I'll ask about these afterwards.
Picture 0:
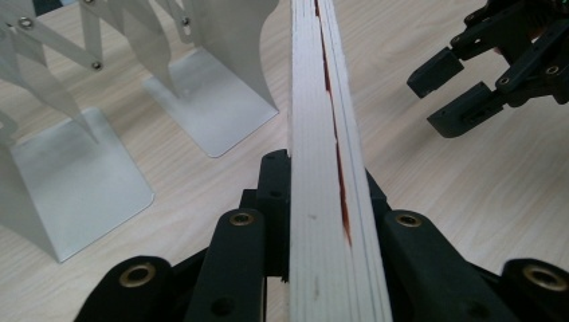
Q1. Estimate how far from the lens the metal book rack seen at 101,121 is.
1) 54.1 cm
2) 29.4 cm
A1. 2) 29.4 cm

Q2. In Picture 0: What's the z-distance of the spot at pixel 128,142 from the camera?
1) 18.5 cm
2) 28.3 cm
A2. 2) 28.3 cm

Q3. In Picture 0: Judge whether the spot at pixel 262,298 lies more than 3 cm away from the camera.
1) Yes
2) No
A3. 1) Yes

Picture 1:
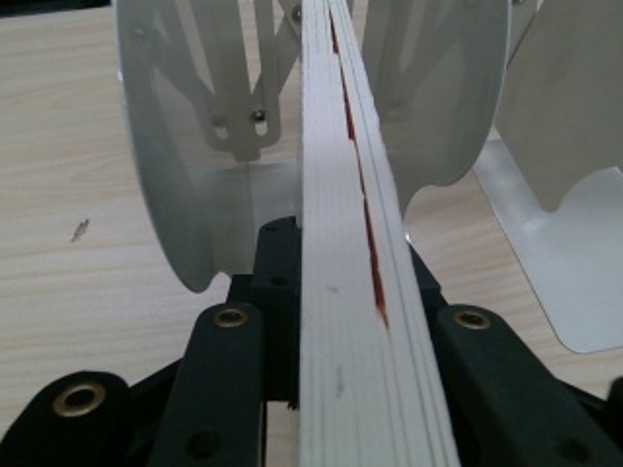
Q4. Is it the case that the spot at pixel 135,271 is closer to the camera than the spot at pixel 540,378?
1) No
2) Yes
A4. 1) No

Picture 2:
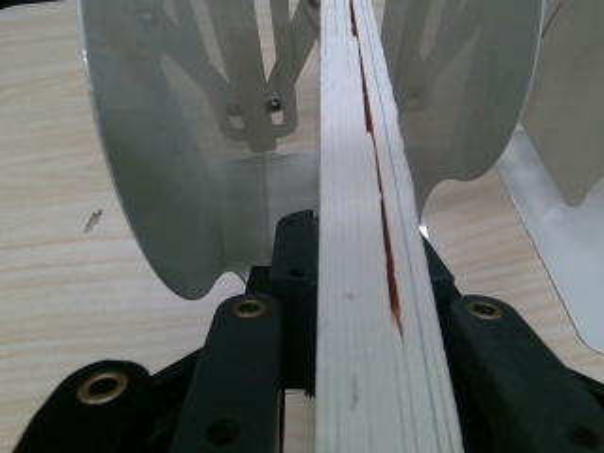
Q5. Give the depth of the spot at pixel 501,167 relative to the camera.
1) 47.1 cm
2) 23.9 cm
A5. 2) 23.9 cm

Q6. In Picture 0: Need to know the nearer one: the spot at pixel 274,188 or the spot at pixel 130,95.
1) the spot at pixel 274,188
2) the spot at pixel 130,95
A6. 1) the spot at pixel 274,188

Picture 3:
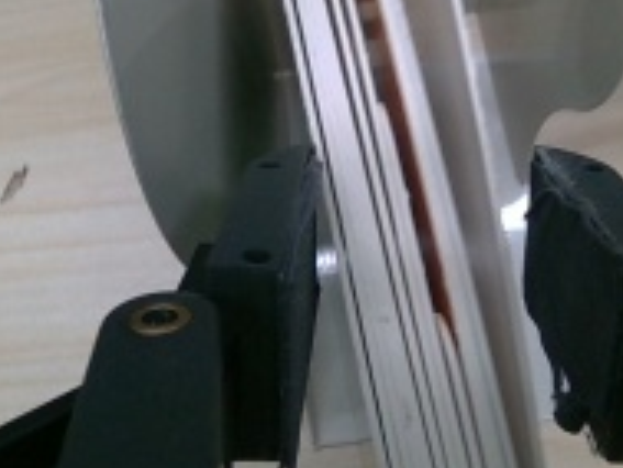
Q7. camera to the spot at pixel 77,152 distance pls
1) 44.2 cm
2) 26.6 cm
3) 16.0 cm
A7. 2) 26.6 cm

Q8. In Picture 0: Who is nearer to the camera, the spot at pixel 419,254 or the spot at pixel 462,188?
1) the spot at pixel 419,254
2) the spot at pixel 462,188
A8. 1) the spot at pixel 419,254

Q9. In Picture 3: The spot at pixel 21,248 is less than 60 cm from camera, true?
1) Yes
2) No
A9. 1) Yes

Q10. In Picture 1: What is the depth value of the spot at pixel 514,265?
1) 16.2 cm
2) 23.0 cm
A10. 2) 23.0 cm

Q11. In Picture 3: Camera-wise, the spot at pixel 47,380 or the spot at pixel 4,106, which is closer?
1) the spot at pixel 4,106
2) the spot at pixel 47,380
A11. 2) the spot at pixel 47,380

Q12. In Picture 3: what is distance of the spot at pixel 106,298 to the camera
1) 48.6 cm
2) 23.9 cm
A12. 2) 23.9 cm

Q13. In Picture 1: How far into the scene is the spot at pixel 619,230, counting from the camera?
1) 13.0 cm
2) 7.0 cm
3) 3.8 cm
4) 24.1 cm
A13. 4) 24.1 cm

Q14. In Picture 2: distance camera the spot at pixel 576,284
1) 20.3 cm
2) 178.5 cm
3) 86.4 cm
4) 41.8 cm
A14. 1) 20.3 cm

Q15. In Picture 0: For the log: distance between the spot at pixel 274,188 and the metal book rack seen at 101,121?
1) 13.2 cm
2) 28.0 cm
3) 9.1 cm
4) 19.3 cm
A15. 2) 28.0 cm

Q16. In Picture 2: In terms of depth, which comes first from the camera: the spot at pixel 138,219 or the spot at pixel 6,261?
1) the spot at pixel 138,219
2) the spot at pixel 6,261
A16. 1) the spot at pixel 138,219

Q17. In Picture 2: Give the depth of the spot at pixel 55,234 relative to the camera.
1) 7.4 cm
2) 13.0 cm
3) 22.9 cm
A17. 3) 22.9 cm

